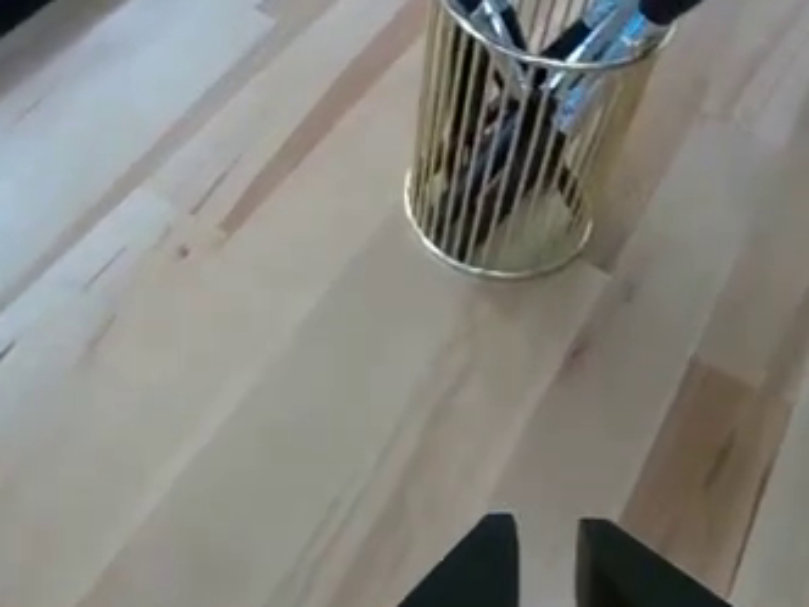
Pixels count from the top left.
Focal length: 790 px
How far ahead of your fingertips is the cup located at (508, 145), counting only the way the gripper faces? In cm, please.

18.5 cm.

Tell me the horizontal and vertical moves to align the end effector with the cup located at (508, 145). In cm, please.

Left 0.4 cm, up 5.2 cm.

